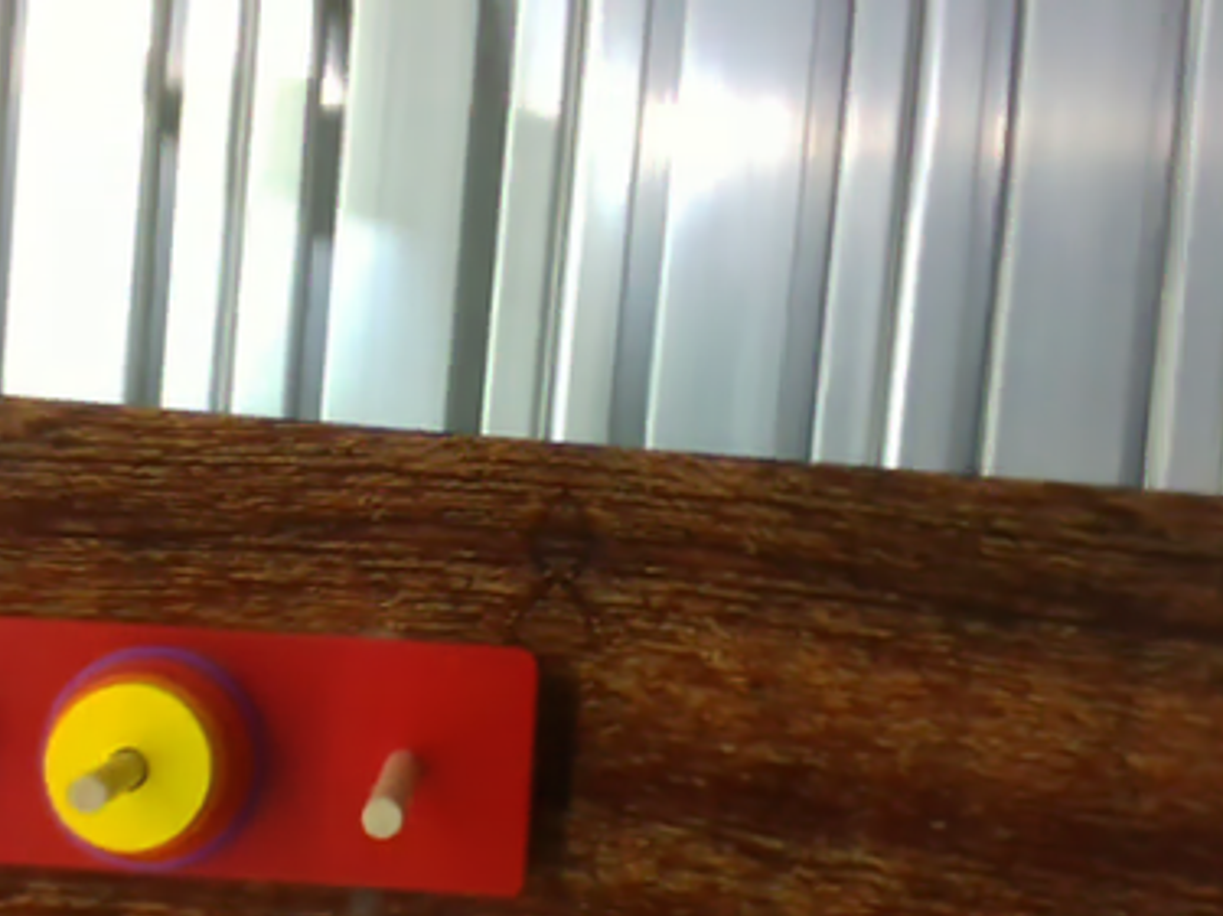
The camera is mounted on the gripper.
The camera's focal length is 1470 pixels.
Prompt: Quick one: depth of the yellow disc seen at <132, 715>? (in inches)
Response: Roughly 12.4 in from the viewpoint.

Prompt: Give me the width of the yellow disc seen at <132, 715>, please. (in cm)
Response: My estimate is 3.7 cm.

